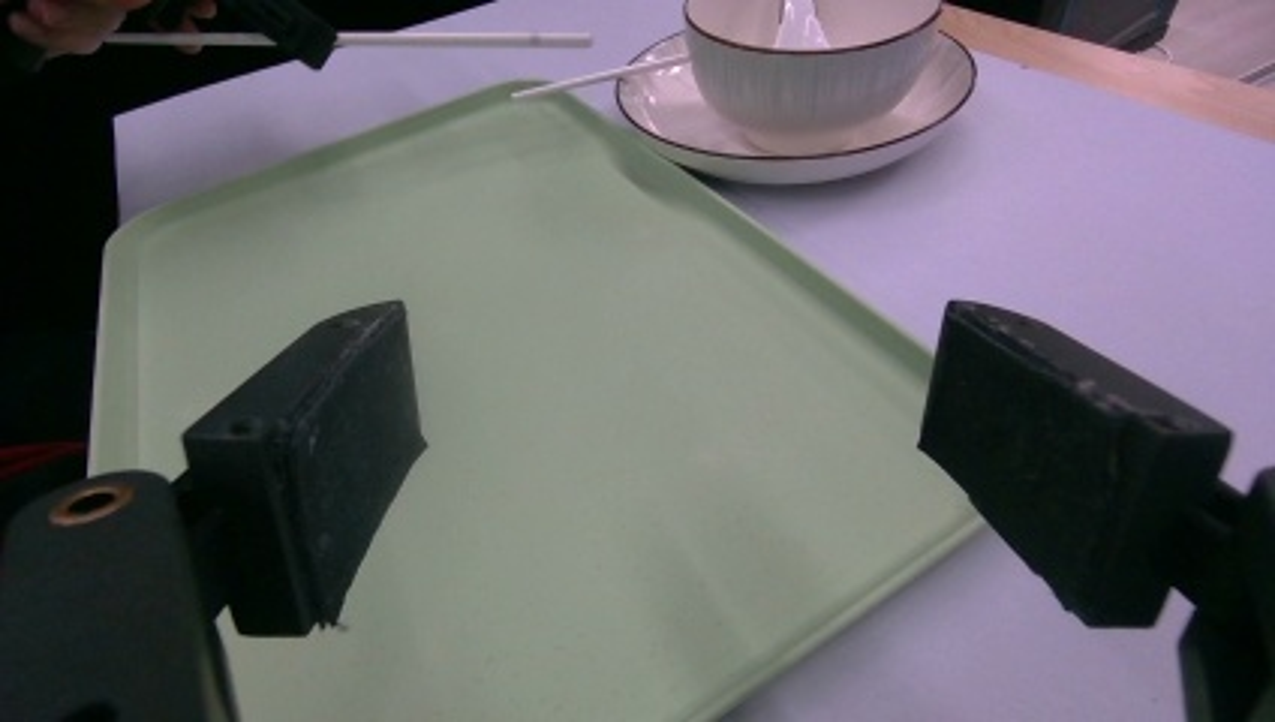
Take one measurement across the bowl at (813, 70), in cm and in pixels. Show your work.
True size ~ 10.6 cm
Opposite edges: (693, 67), (924, 67)
Size in the image = 924 - 693 = 231 px
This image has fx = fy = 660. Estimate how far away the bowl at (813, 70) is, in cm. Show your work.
Depth = focal length * true size / size in the image = 660 * 10.6 / 231 = 30.3 cm
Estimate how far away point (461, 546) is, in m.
0.20
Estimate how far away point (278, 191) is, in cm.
38.3
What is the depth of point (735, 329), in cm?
25.2
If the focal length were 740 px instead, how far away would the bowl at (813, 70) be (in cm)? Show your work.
Depth = focal length * true size / size in the image = 740 * 10.6 / 231 = 34.0 cm
